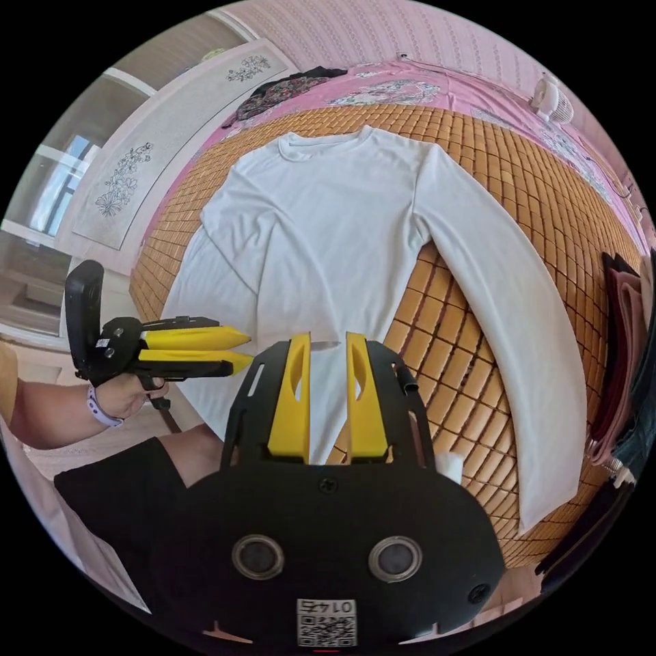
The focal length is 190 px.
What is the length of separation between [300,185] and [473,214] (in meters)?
0.267

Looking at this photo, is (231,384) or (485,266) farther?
(231,384)

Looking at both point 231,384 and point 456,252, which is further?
point 231,384

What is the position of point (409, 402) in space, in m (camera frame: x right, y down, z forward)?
(0.034, 0.028, 0.072)

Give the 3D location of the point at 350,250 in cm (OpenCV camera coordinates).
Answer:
(2.7, -10.0, 21.6)

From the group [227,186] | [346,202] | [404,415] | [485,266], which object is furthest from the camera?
[227,186]

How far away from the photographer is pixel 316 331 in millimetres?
214

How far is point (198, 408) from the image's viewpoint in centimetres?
27.8

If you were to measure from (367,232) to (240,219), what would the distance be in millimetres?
243

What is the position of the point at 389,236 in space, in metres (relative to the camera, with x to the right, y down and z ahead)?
(0.073, -0.116, 0.203)

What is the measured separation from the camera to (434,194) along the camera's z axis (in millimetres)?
188

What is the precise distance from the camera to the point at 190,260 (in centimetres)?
33.2

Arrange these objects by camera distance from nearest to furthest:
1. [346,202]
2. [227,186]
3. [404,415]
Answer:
[404,415] < [346,202] < [227,186]

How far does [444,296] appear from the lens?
175mm

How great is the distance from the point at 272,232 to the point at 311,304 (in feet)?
0.463

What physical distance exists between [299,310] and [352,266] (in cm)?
8.1

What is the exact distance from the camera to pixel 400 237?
0.195 metres

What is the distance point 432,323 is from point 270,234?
25.5 centimetres

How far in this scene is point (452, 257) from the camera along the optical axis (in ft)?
0.546

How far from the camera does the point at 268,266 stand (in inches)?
9.94

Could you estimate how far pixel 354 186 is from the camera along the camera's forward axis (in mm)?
229

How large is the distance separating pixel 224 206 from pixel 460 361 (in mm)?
488

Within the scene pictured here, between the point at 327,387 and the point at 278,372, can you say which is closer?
the point at 278,372
